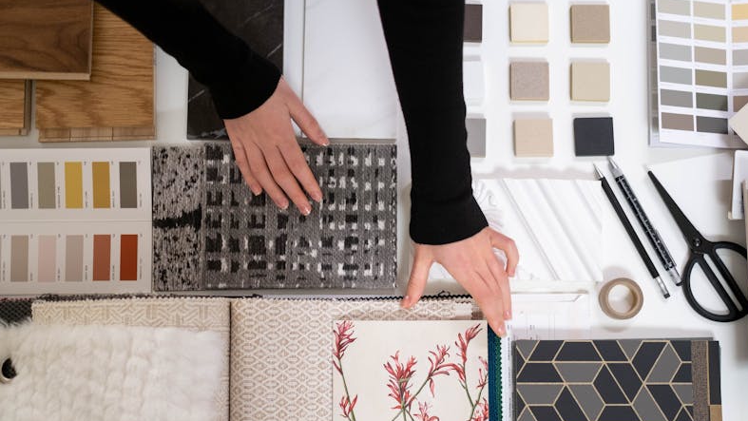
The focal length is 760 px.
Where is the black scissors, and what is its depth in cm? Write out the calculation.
Pixel: (701, 260)
Endpoints: (650, 171), (738, 319)
Size in the image = √((738 - 650)² + (319 - 171)²) = 172 px
Physical size ≈ 19.4 cm
Depth = focal length · physical size / size in the image = 760 · 19.4 / 172 = 85.7 cm
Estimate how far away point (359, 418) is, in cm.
81.3
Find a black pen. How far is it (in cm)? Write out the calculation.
Pixel: (631, 233)
Endpoints: (594, 165), (667, 296)
Size in the image = √((667 - 594)² + (296 - 165)²) = 150 px
Physical size ≈ 16.9 cm
Depth = focal length · physical size / size in the image = 760 · 16.9 / 150 = 85.6 cm
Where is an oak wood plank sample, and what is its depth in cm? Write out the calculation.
Pixel: (104, 90)
Endpoints: (61, 141), (145, 37)
Size in the image = √((145 - 61)² + (141 - 37)²) = 134 px
Physical size ≈ 15.1 cm
Depth = focal length · physical size / size in the image = 760 · 15.1 / 134 = 85.6 cm
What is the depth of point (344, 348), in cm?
81.6
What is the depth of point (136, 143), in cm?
87.2
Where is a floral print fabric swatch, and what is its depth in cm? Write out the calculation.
Pixel: (410, 394)
Endpoints: (334, 391), (486, 400)
Size in the image = √((486 - 334)² + (400 - 391)²) = 152 px
Physical size ≈ 16.3 cm
Depth = focal length · physical size / size in the image = 760 · 16.3 / 152 = 81.5 cm
